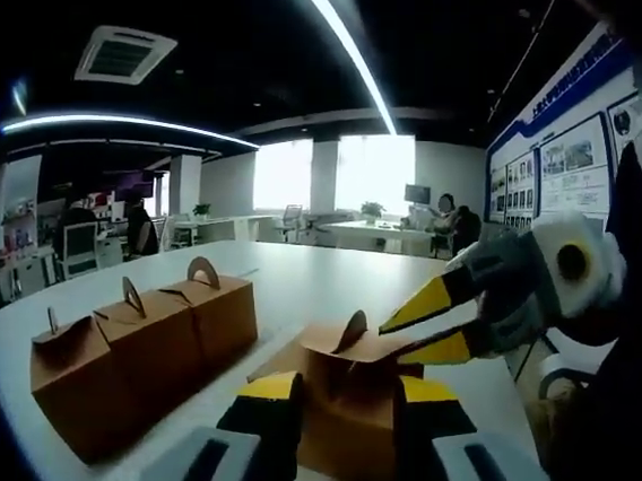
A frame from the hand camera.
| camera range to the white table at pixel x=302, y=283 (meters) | 0.6 |
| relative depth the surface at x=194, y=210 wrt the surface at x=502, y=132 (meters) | 1.6 |
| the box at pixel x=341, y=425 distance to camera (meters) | 0.1 |
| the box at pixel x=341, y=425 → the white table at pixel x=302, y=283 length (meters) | 0.5 |
